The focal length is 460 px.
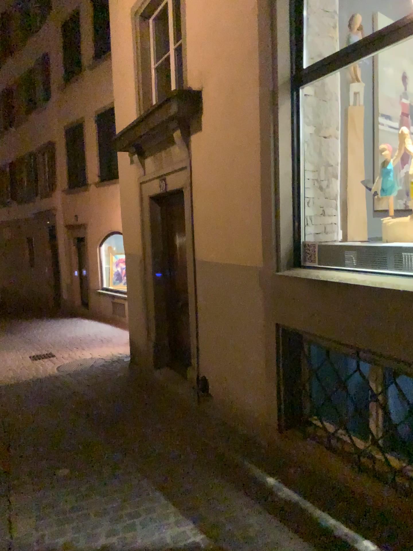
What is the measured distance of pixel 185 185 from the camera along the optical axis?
473 centimetres

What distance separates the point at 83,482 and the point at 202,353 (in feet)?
6.11

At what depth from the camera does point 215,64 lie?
3.98 m

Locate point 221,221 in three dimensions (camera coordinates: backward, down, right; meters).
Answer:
(-4.08, -0.42, 0.14)

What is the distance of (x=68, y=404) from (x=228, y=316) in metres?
2.06

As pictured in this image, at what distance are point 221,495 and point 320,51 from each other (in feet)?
11.1

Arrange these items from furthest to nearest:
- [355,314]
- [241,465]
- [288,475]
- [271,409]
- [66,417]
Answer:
[66,417] → [271,409] → [241,465] → [288,475] → [355,314]

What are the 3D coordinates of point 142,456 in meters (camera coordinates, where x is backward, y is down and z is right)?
(-3.55, 1.45, -0.49)

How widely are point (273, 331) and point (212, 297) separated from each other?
105 centimetres

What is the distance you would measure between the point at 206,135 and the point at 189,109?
0.30 m

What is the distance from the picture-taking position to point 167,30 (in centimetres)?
497

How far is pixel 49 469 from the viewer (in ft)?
11.2

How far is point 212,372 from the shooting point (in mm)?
4539

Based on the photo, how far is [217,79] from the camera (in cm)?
395

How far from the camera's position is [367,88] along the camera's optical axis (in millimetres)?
3402

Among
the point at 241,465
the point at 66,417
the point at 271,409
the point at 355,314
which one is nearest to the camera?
the point at 355,314

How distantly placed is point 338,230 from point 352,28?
1.83m

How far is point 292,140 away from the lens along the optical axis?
3318 millimetres

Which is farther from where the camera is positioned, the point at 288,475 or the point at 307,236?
the point at 307,236

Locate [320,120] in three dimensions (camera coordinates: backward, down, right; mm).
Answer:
(-3598, -1168, 902)

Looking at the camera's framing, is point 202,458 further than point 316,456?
Yes

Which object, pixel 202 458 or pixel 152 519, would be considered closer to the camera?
pixel 152 519

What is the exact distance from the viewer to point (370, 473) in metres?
2.81
